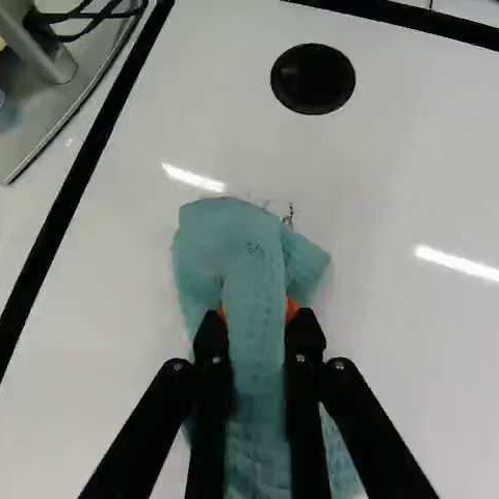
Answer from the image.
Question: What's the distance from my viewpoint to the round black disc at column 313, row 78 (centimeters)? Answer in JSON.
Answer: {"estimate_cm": 26.0}

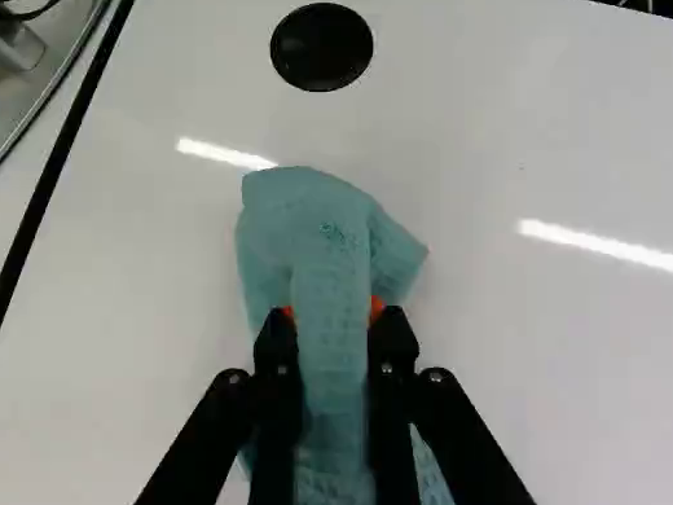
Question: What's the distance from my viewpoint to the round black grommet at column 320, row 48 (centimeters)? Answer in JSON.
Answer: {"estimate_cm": 26.6}

